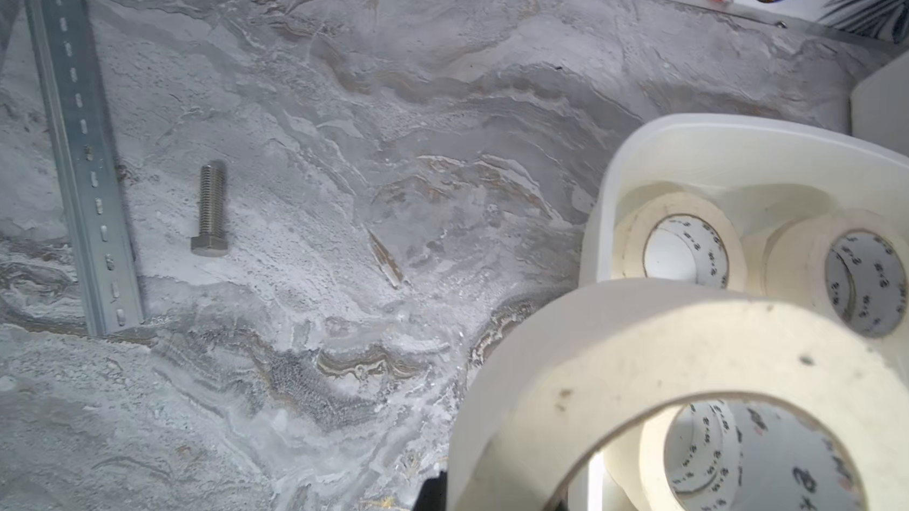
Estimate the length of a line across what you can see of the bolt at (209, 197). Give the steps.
Real span ~ 6.9 cm
Edges: (209, 163), (209, 256)
Span in the image = 256 - 163 = 93 px
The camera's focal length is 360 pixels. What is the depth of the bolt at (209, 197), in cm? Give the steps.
Distance from the camera = focal length * real span / span in the image = 360 * 6.9 / 93 = 26.7 cm
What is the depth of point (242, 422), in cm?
26.8
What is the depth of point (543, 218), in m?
0.327
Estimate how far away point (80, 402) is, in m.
0.253
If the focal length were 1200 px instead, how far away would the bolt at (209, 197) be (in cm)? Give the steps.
Distance from the camera = focal length * real span / span in the image = 1200 * 6.9 / 93 = 89.0 cm
